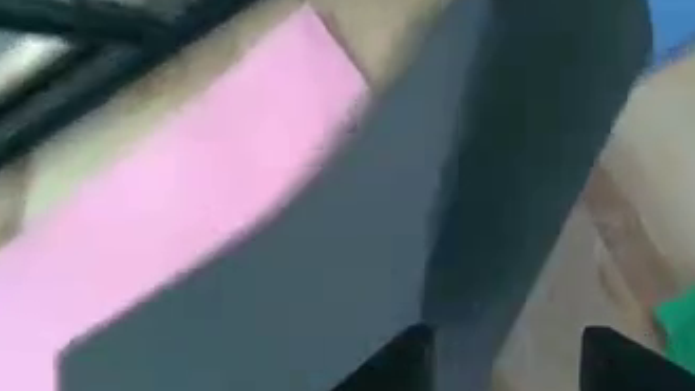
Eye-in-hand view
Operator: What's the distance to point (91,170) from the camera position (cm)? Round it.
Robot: 47 centimeters or so.
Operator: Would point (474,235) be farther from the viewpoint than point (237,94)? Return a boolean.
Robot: False
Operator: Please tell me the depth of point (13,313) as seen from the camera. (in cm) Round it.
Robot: That's 41 centimeters.
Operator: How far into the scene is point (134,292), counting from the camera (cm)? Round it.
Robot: Somewhere near 36 centimeters.
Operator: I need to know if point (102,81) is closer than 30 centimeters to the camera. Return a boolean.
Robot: False
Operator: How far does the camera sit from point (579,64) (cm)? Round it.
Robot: It's about 14 centimeters away.
